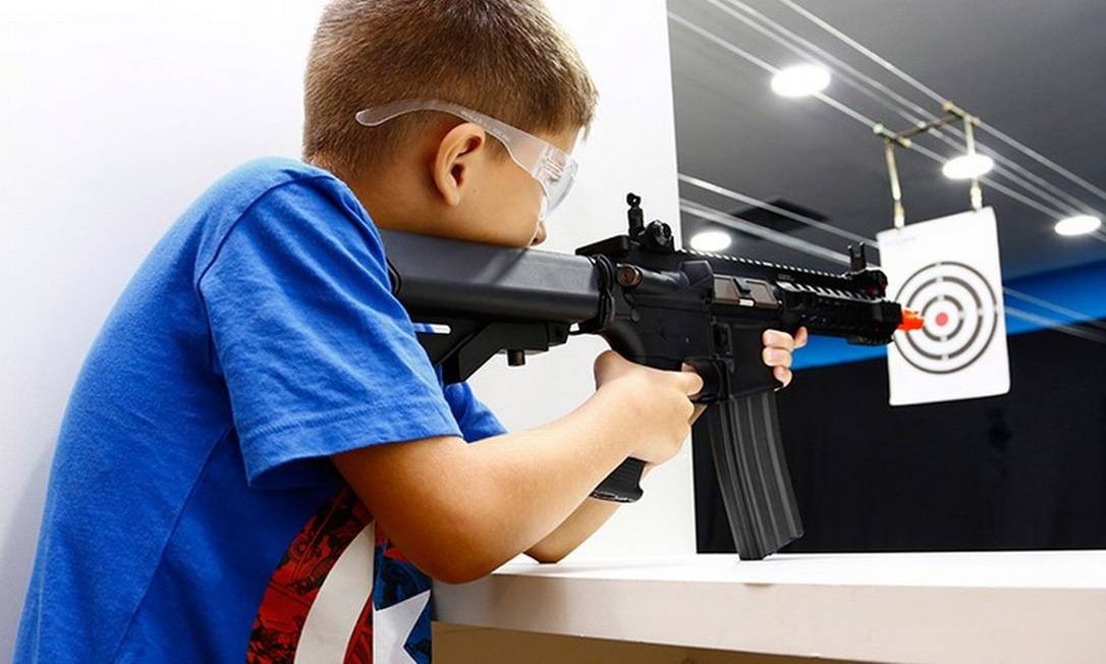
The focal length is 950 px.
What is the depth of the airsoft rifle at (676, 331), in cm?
66.9
